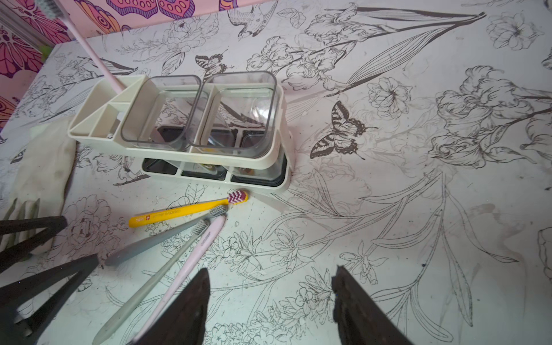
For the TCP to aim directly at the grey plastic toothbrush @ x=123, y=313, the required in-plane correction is 19 centimetres to the left and 17 centimetres down.
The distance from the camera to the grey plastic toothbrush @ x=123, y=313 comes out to 24 centimetres.
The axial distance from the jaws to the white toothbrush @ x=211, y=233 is 13 centimetres.
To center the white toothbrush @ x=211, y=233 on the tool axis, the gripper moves 8 centimetres to the left and 9 centimetres down.
